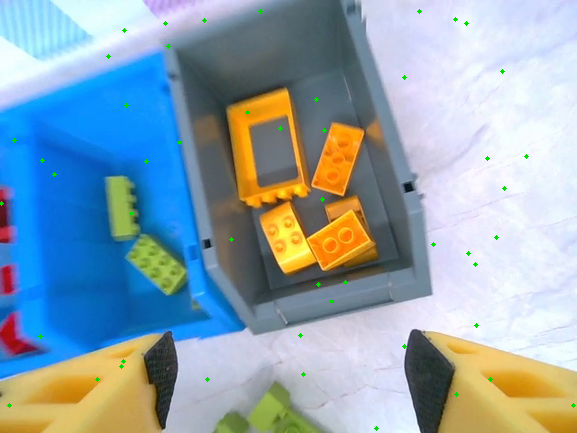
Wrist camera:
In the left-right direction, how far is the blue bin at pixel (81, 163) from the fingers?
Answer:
Left: 0.213 m
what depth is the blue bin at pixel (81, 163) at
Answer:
About 0.365 m
